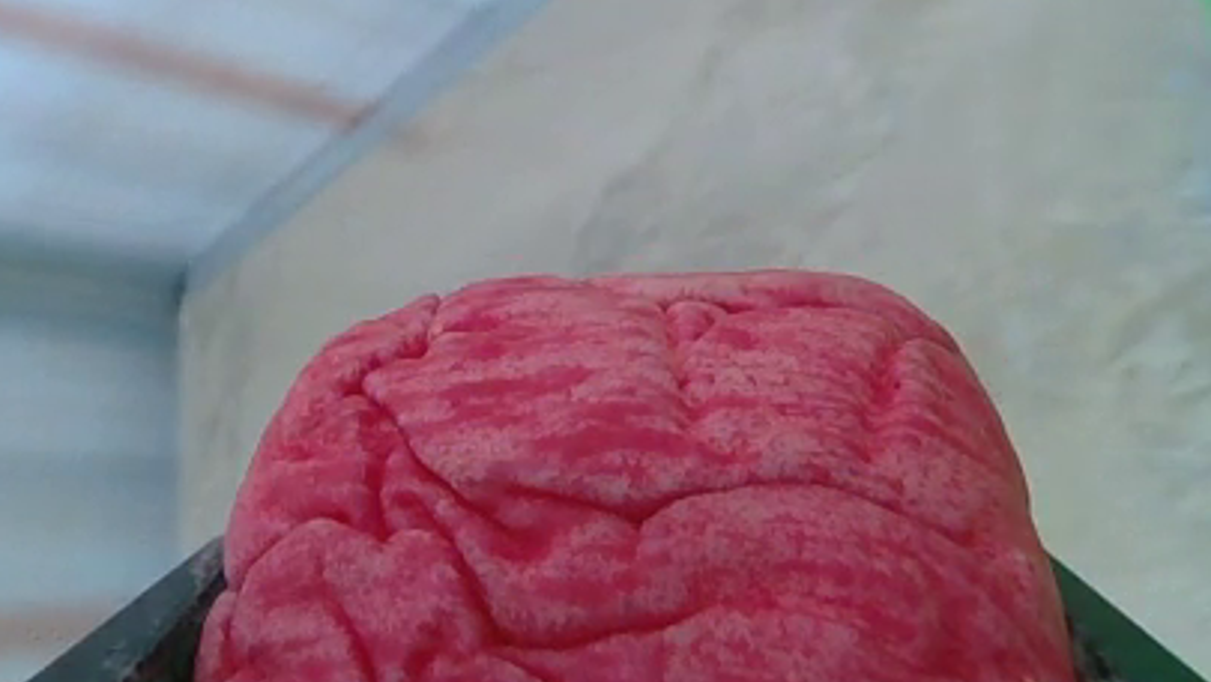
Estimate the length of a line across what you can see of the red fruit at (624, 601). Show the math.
True size: about 5.7 cm
Edges: (216, 601), (1059, 601)
Size in the image = 1059 - 216 = 843 px
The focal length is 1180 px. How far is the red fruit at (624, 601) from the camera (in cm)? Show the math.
Depth = focal length * true size / size in the image = 1180 * 5.7 / 843 = 8.0 cm
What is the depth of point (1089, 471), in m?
0.35
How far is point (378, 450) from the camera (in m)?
0.09
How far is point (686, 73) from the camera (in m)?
0.52
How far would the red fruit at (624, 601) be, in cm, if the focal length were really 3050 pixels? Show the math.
Depth = focal length * true size / size in the image = 3050 * 5.7 / 843 = 20.6 cm
